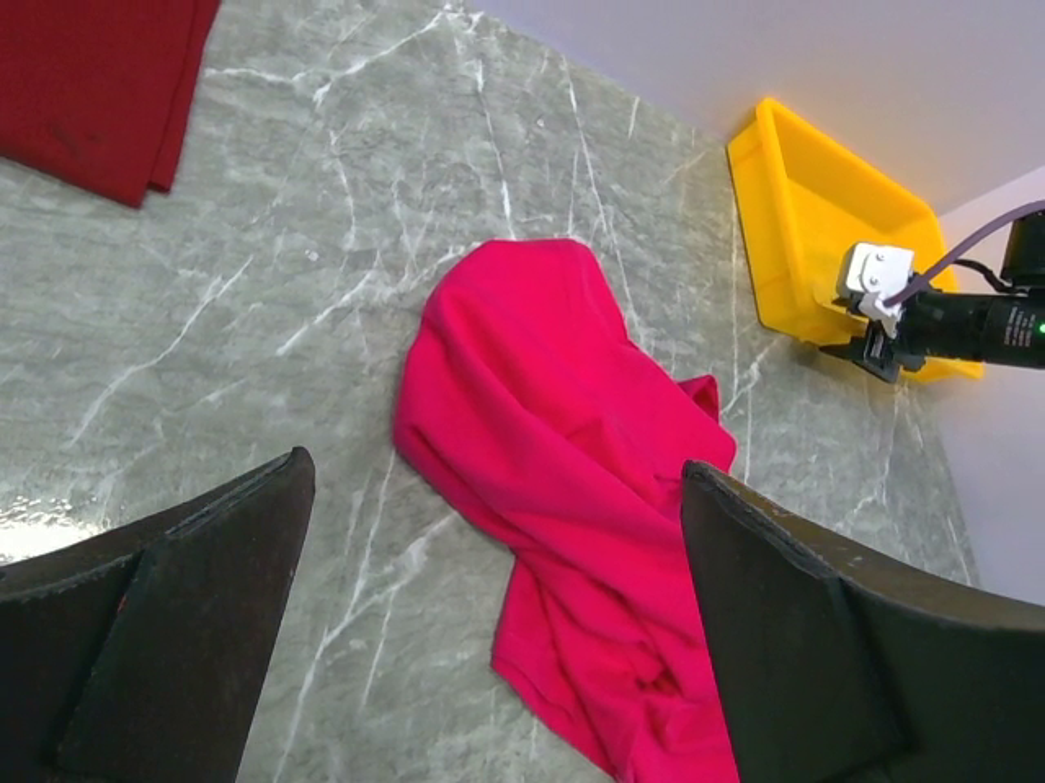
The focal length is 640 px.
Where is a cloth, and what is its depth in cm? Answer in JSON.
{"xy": [552, 433], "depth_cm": 34.8}
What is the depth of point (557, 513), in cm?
35.0
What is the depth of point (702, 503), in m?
0.133
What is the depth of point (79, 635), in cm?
7.2
